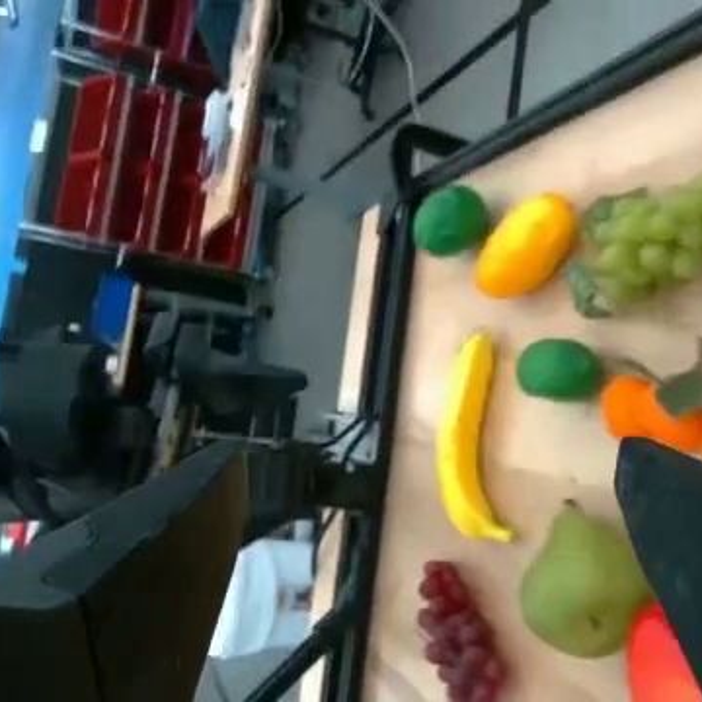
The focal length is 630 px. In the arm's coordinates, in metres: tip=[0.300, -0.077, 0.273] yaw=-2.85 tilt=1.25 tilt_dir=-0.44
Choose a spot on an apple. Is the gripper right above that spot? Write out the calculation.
Apple: pixel (660, 671)
Spot straight below the gripper: right of the picture
Gap right in the picture ≈ -0.166 m
Gap up in the picture ≈ -0.067 m
Picture right, in the arm's axes = (cos(yaw), sin(yaw)) = (cos(-2.85), sin(-2.85)) = (-0.958, -0.287)
Picture up, in the arm's axes = (-sin(yaw), cos(yaw)) = (0.287, -0.958)
Move = gap right · picture right + gap up · picture up = -0.166 · (-0.958, -0.287) + (-0.067) · (0.287, -0.958) = (0.140, 0.112) m
Target = tip + move = (0.300, -0.077) + (0.140, 0.112) = (0.440, 0.035) m
Length of the move = √(0.140² + 0.112²) = 0.179 m
Lined up (within 0.02 m)? 0.179 ≥ 0.02, so no
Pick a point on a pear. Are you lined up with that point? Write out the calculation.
Pear: pixel (585, 593)
Spot straight below the gripper: right of the picture
Gap right in the picture ≈ -0.212 m
Gap up in the picture ≈ -0.031 m
Picture right, in the arm's axes = (cos(yaw), sin(yaw)) = (cos(-2.85), sin(-2.85)) = (-0.958, -0.287)
Picture up, in the arm's axes = (-sin(yaw), cos(yaw)) = (0.287, -0.958)
Move = gap right · picture right + gap up · picture up = -0.212 · (-0.958, -0.287) + (-0.031) · (0.287, -0.958) = (0.194, 0.091) m
Target = tip + move = (0.300, -0.077) + (0.194, 0.091) = (0.494, 0.014) m
Length of the move = √(0.194² + 0.091²) = 0.214 m
Lined up (within 0.02 m)? 0.214 ≥ 0.02, so no
